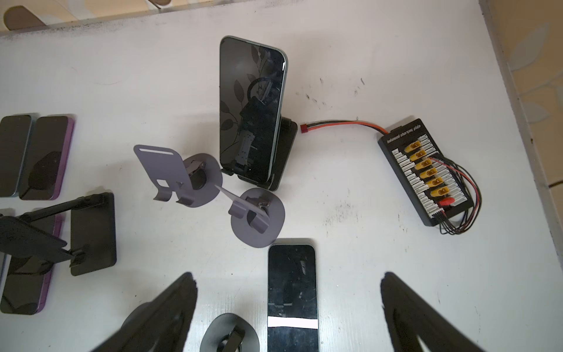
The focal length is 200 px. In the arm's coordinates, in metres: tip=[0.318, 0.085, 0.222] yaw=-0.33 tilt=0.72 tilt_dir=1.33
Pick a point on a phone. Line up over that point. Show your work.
Phone: pixel (253, 106)
Spot straight below the gripper: (298, 245)
Error right in the picture ~ -0.044 m
Error up in the picture ~ 0.144 m
Picture right, in the arm's axes = (cos(yaw), sin(yaw)) = (cos(-0.33), sin(-0.33)) = (0.946, -0.324)
Picture up, in the arm's axes = (-sin(yaw), cos(yaw)) = (0.324, 0.946)
Move = error right * picture right + error up * picture up = -0.044 * (0.946, -0.324) + 0.144 * (0.324, 0.946) = (0.005, 0.150) m
New position = tip + move = (0.318, 0.085) + (0.005, 0.150) = (0.323, 0.235) m
Length of the move = sqrt(0.005**2 + 0.150**2) = 0.150 m
Lined up already (within 0.02 m)? 0.150 >= 0.02, so no
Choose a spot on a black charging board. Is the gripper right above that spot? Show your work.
Black charging board: pixel (426, 173)
Spot straight below the gripper: (298, 245)
Error right in the picture ~ 0.187 m
Error up in the picture ~ 0.096 m
Picture right, in the arm's axes = (cos(yaw), sin(yaw)) = (cos(-0.33), sin(-0.33)) = (0.946, -0.324)
Picture up, in the arm's axes = (-sin(yaw), cos(yaw)) = (0.324, 0.946)
Move = error right * picture right + error up * picture up = 0.187 * (0.946, -0.324) + 0.096 * (0.324, 0.946) = (0.208, 0.030) m
New position = tip + move = (0.318, 0.085) + (0.208, 0.030) = (0.526, 0.115) m
Length of the move = sqrt(0.208**2 + 0.030**2) = 0.210 m
Lined up (within 0.02 m)? 0.210 >= 0.02, so no
